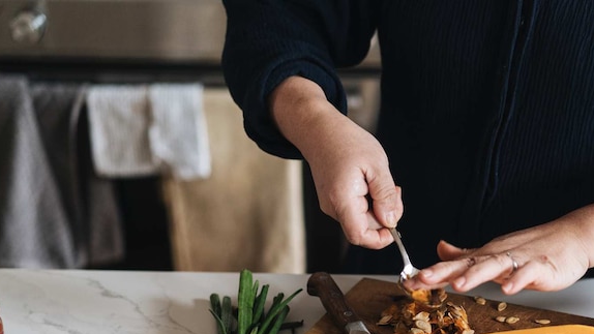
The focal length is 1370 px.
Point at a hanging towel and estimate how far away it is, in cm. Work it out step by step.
Location: (237, 203)
Edges: (214, 89), (249, 269)
Apparent span = √((249 − 214)² + (269 − 89)²) = 183 px
Physical span ≈ 29.8 cm
Distance from the camera = focal length × physical span / apparent span = 1370 × 29.8 / 183 = 223.1 cm
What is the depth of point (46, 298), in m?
1.452
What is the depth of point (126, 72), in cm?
219.3
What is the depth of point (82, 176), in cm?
220.3
